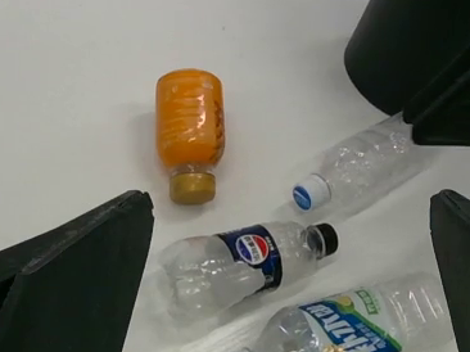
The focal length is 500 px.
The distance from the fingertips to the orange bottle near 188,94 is 0.331m.
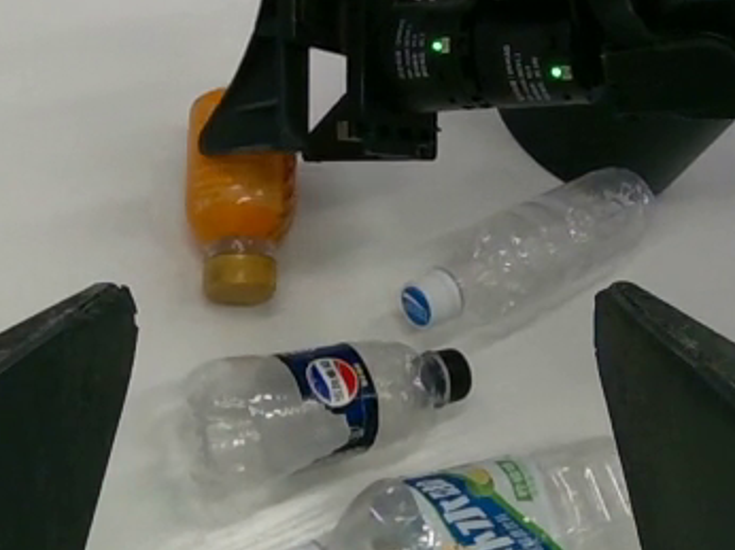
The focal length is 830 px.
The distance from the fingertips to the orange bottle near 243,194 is 0.310m.
